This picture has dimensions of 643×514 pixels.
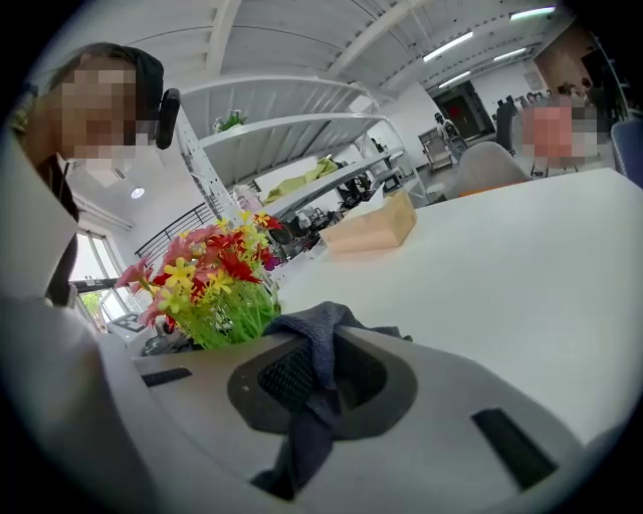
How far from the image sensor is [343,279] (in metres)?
0.30

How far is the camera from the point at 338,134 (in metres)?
1.28

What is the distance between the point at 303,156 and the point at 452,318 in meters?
1.68

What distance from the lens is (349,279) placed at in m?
0.29

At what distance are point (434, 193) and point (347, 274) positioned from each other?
1.86m

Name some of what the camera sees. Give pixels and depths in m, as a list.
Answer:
- dark cloth [313,337]: 0.089 m

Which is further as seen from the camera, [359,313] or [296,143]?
[296,143]

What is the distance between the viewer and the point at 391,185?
156.2 cm

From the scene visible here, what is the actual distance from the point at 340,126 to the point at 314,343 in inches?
62.60

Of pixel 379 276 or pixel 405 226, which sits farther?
pixel 405 226

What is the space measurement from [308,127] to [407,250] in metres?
1.15

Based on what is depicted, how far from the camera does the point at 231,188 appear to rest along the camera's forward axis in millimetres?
1014

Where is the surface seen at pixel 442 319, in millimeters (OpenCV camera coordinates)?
(117, 68, 123)

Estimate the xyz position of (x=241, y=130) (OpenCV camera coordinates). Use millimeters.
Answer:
(-400, -578, 545)

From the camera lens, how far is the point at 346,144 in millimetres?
1754

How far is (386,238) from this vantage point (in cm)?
28.0

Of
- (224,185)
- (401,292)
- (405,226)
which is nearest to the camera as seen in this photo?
(401,292)

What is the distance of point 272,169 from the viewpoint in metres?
1.21
